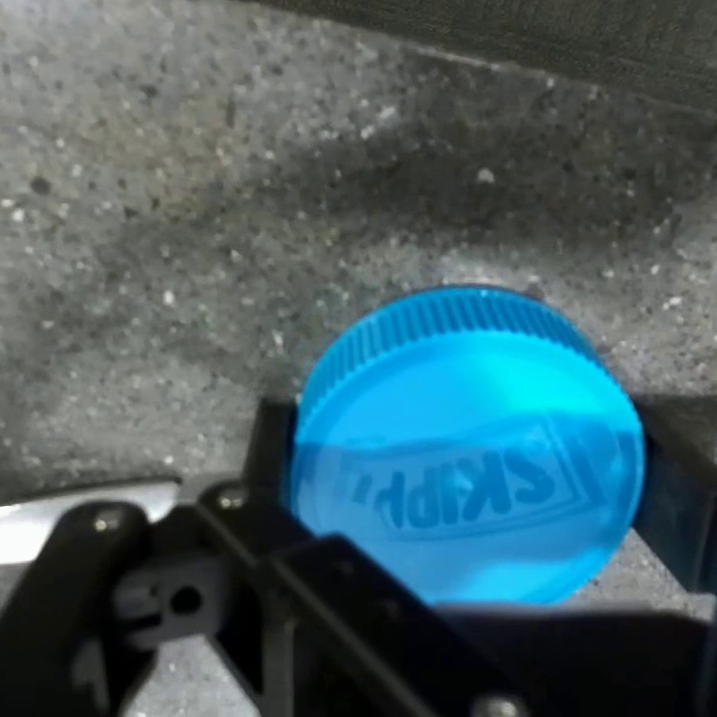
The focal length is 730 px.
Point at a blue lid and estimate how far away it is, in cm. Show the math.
Pixel: (469, 466)
Opposite edges: (325, 353), (622, 538)
Size in the image = sqrt((622 - 325)^2 + (538 - 353)^2) = 350 px
Real size: about 6.9 cm
Distance = focal length * real size / size in the image = 730 * 6.9 / 350 = 14.4 cm
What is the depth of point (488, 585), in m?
0.147
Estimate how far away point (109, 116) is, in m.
0.130
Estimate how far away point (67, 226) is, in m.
0.140
